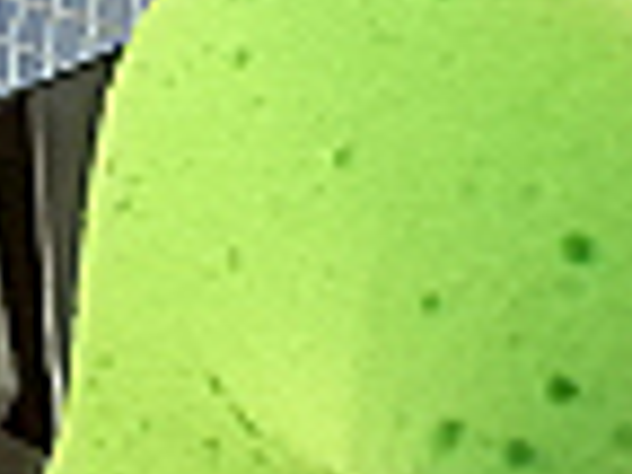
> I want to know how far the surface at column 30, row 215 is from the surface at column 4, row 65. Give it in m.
0.414 metres.
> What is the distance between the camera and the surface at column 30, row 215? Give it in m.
0.518 metres.
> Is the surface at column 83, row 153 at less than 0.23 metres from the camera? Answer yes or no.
No.
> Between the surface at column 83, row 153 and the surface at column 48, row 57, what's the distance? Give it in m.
0.372 metres.
